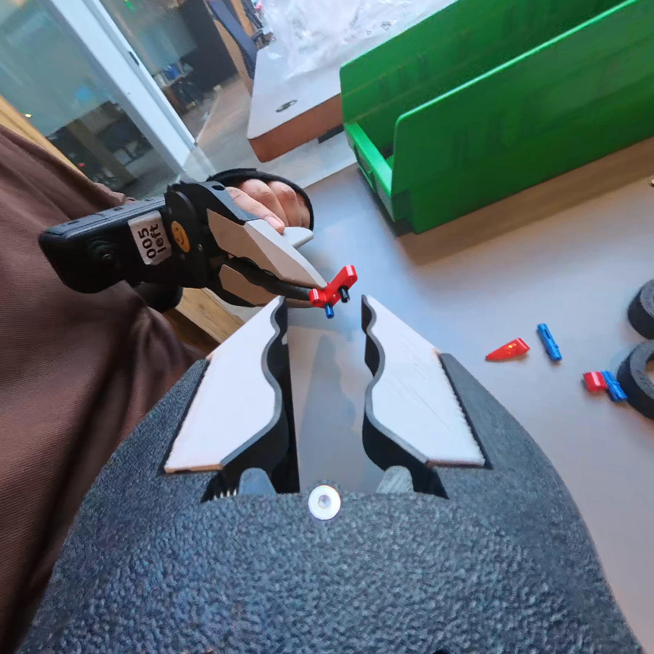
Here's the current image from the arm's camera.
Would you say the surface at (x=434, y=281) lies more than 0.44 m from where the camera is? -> no
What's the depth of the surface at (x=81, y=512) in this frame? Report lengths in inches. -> 2.1
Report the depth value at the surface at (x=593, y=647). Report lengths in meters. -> 0.037
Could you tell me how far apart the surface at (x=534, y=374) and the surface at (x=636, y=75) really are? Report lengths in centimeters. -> 21.0
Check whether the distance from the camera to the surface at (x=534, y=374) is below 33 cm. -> yes
